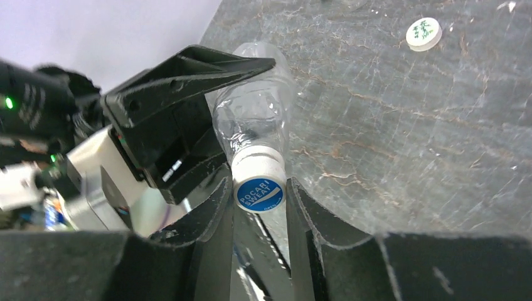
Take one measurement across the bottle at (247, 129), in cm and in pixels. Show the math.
Real span ≈ 5.0 cm
Endpoints: (217, 137), (288, 119)
Span in the image = √((288 - 217)² + (137 - 119)²) = 73 px
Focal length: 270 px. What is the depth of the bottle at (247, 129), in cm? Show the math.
Distance = focal length × real span / span in the image = 270 × 5.0 / 73 = 18.5 cm
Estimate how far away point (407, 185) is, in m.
0.252
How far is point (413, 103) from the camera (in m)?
0.265
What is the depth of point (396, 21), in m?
0.297
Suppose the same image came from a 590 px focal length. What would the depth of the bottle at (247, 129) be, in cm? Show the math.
Distance = focal length × real span / span in the image = 590 × 5.0 / 73 = 40.4 cm
